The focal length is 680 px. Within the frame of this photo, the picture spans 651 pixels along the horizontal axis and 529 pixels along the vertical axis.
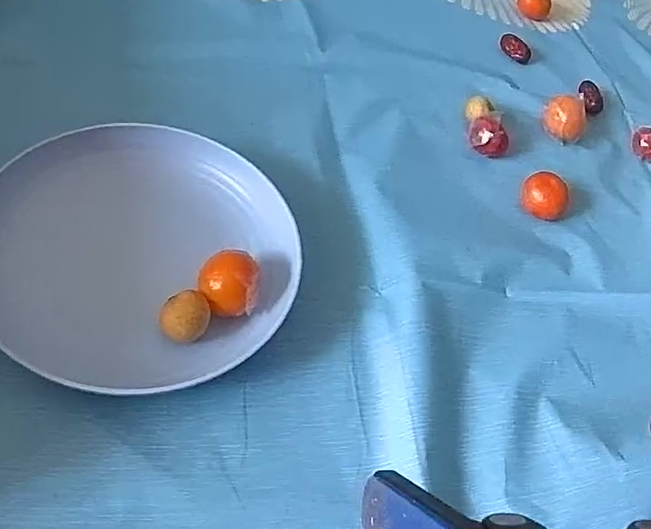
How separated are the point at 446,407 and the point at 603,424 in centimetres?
11.4

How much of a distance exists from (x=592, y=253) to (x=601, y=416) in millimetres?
137

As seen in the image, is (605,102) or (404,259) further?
(605,102)

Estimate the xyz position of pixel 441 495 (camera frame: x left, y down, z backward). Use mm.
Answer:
(-66, 120, -343)

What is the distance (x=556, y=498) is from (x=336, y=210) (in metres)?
0.232

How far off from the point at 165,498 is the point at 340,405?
4.29 inches

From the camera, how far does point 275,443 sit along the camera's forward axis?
345mm

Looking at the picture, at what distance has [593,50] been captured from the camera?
0.669 meters

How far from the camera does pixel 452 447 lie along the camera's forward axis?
1.189 ft

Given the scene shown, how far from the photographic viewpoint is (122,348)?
351 millimetres

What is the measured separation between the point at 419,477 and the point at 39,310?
228mm

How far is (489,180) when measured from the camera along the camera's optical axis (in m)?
0.508

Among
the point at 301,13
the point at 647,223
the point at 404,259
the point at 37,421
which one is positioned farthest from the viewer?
the point at 301,13

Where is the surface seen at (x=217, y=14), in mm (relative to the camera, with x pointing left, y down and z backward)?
(87, -222, -564)

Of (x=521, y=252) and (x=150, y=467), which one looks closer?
(x=150, y=467)

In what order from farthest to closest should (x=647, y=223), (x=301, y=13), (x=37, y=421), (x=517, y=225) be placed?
(x=301, y=13), (x=647, y=223), (x=517, y=225), (x=37, y=421)

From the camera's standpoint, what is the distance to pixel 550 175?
19.29 inches

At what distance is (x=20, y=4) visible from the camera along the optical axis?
0.533 metres

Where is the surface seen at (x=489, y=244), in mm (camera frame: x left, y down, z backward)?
(-116, -15, -462)

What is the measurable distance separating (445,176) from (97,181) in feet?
0.822

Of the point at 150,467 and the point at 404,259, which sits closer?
the point at 150,467

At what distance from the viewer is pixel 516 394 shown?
1.289ft

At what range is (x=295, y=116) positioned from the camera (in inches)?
19.88
